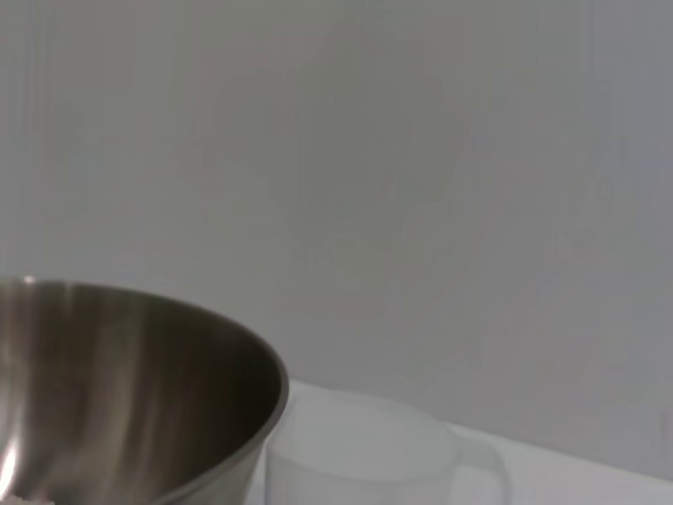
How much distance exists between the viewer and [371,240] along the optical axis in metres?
0.421

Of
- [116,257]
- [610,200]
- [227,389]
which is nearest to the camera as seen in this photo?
[227,389]

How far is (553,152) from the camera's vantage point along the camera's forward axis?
14.40 inches

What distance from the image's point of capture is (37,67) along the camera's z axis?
49.1 cm

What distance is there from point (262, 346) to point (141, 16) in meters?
0.302

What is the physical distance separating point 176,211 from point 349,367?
6.79 inches

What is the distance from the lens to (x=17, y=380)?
283mm

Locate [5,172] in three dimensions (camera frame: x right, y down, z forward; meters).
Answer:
(-0.277, -0.067, 0.527)

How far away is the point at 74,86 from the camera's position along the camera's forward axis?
0.482 meters

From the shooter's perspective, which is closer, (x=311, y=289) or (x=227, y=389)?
(x=227, y=389)

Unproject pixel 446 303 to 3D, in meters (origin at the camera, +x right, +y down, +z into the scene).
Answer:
(0.067, 0.032, 0.412)

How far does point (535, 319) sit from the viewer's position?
393mm

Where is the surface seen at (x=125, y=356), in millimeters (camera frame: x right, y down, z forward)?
(-97, 46, 287)

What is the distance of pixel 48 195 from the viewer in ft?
1.696

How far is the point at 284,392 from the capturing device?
0.661 ft

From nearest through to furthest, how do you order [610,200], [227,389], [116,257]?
[227,389]
[610,200]
[116,257]

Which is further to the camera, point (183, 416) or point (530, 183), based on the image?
point (530, 183)

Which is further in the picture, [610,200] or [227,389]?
[610,200]

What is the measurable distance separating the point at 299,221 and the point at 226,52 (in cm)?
12.2

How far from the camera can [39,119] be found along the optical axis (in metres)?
0.502

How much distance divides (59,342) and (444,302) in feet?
0.756

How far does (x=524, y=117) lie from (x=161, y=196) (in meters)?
0.266

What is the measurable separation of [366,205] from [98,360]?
196 millimetres
